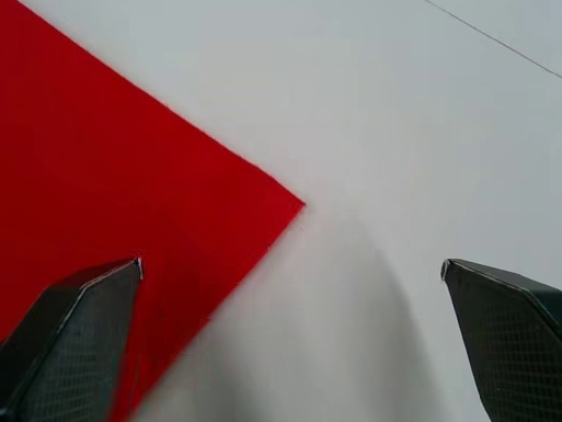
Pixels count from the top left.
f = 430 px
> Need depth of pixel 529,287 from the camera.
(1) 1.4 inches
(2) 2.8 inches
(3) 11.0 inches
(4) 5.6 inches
2
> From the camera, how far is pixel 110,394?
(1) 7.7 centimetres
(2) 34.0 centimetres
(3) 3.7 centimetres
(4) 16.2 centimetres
1
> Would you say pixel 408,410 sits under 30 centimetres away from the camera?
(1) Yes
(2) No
1
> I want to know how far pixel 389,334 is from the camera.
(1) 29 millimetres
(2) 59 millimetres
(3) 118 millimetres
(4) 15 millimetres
3
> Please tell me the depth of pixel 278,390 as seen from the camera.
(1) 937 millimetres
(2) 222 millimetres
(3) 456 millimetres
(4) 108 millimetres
4
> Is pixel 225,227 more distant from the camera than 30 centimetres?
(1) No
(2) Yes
1
